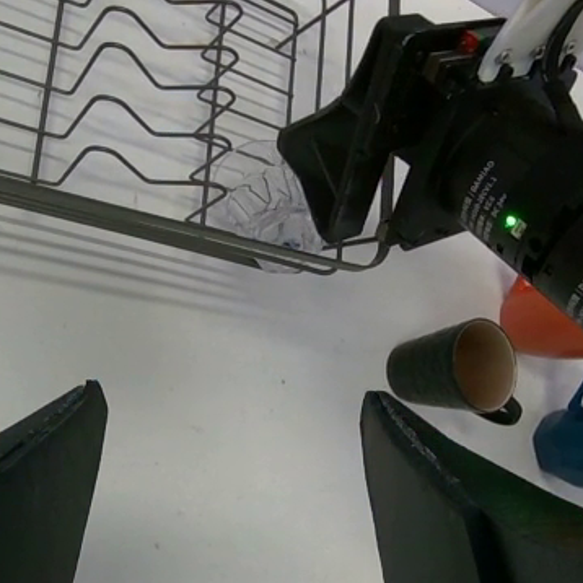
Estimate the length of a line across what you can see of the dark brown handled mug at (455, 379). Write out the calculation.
Physical span ≈ 5.9 cm
Edges: (439, 331), (465, 409)
Span in the image = √((465 - 439)² + (409 - 331)²) = 82 px
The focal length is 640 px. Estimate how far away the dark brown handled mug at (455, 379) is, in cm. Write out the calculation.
Distance = focal length · physical span / span in the image = 640 · 5.9 / 82 = 46.0 cm
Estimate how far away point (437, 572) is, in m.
0.089
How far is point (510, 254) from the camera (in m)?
0.242
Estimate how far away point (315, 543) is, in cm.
46.0
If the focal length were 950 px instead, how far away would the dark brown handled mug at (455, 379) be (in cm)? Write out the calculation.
Distance = focal length · physical span / span in the image = 950 · 5.9 / 82 = 68.4 cm
